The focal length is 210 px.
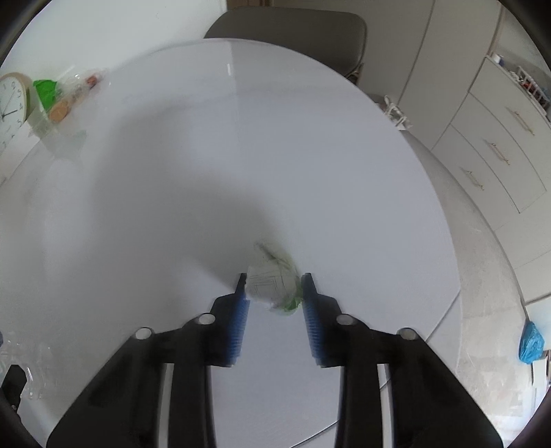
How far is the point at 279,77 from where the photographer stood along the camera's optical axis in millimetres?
243

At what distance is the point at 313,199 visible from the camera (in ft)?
0.520

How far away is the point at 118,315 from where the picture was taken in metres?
0.119

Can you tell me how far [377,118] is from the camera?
0.678 ft

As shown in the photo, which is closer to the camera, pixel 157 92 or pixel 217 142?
pixel 217 142

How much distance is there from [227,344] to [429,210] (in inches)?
7.52

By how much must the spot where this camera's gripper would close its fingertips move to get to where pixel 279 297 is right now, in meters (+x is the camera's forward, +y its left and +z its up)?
(-0.025, -0.001, 0.001)

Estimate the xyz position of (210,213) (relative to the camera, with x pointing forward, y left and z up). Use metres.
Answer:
(0.154, 0.048, 0.010)

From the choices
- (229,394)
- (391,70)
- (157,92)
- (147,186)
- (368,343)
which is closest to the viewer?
(368,343)

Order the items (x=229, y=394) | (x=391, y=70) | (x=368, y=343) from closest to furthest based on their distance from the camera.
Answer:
(x=368, y=343) < (x=229, y=394) < (x=391, y=70)

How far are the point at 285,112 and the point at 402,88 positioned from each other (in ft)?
4.973

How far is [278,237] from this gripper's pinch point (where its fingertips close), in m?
0.034

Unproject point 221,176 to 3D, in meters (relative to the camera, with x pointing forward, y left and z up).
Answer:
(0.168, 0.044, 0.041)

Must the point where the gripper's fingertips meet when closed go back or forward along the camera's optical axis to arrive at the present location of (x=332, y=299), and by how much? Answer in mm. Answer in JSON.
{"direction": "back", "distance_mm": 36}

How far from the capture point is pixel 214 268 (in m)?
0.136

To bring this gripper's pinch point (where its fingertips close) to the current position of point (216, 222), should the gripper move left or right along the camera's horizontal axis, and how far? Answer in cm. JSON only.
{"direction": "left", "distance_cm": 4.4}

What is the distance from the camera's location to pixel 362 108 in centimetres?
21.4

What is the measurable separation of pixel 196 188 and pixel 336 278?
5.01 inches

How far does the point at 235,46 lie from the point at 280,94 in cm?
25.8

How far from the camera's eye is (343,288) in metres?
0.131

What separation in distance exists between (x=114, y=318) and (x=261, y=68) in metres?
0.357

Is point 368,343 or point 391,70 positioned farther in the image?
point 391,70

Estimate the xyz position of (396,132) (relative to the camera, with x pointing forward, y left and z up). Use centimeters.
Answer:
(19.8, -14.1, 10.9)

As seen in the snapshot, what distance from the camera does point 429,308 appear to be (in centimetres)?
12.2

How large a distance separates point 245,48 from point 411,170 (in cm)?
38.4

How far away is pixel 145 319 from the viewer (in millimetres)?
119

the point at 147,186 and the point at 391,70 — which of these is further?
the point at 391,70
